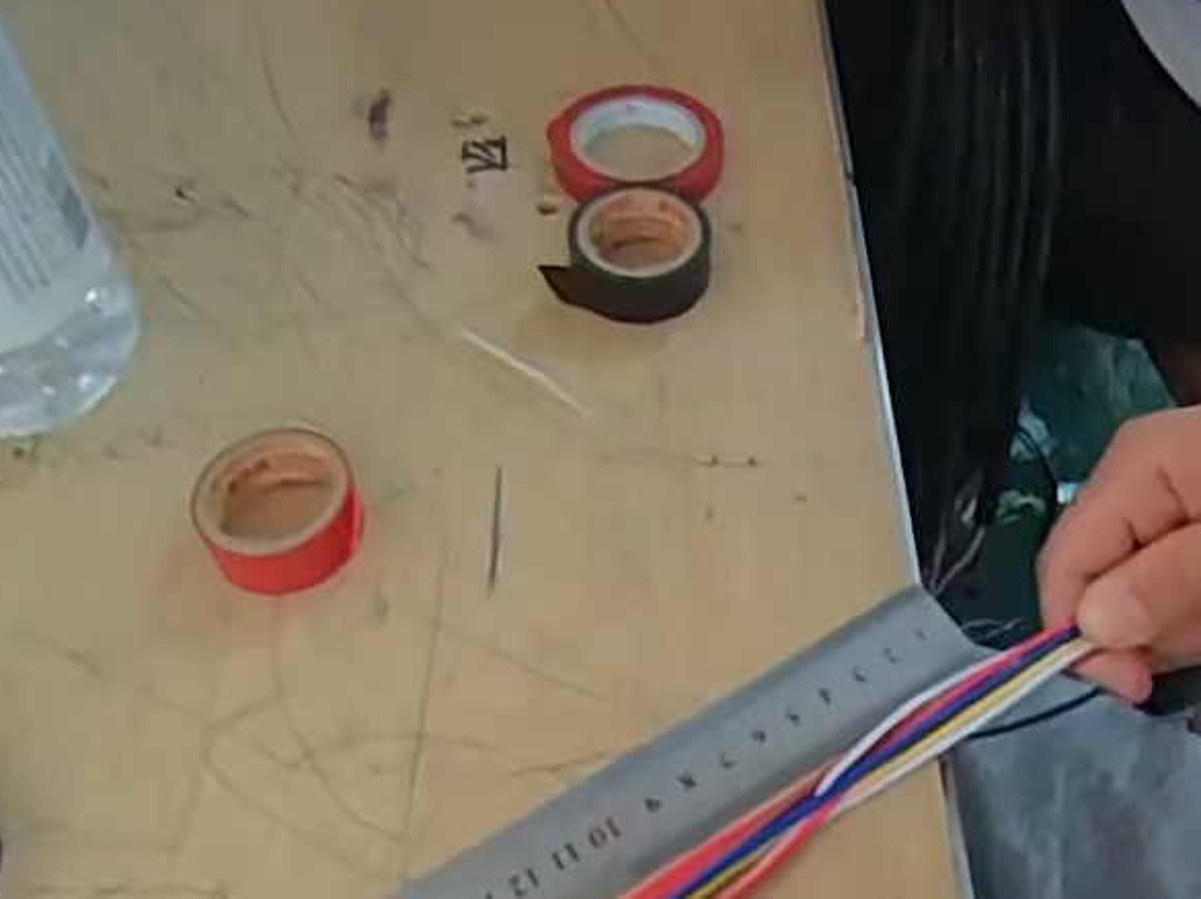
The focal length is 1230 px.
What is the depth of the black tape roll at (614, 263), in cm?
36.7
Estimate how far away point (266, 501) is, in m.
0.300
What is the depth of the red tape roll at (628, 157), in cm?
40.5
